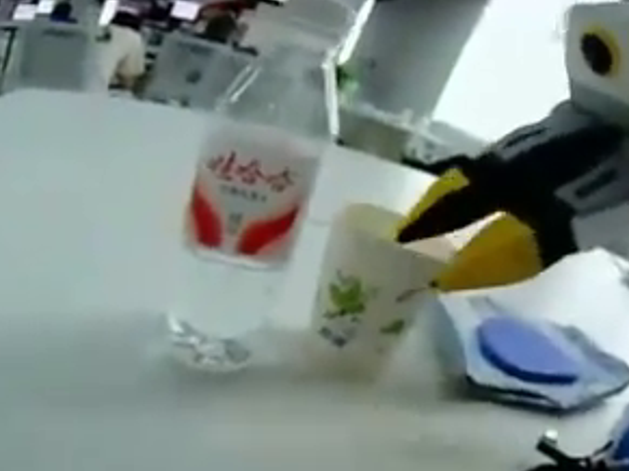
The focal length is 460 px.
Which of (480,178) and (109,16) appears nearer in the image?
(480,178)

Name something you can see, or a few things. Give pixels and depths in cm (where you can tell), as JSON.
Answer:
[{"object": "clear bottle", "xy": [245, 212]}, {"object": "paper cup", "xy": [362, 284], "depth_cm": 23.0}, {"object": "flat pouch", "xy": [526, 357], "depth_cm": 31.2}]

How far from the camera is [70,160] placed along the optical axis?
0.46 meters

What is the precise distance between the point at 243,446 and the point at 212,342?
0.181 ft

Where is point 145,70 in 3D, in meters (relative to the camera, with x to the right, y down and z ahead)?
(-1.074, -1.088, 2.642)

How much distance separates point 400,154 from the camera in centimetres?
303.1

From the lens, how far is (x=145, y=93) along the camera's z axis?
2.70 meters

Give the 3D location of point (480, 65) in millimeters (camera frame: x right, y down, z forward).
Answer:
(1512, -1745, 4096)

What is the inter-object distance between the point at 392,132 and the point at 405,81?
2213 mm

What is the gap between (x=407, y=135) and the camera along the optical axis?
10.441 ft

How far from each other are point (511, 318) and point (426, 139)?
10.115ft

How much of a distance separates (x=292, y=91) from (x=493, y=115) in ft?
13.38

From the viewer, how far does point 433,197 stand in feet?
0.77

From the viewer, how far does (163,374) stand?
0.20m

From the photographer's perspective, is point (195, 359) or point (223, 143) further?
point (195, 359)

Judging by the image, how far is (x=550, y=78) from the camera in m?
3.27

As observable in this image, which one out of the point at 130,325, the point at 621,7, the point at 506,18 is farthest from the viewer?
the point at 506,18

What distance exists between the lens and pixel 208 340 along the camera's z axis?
0.21 metres
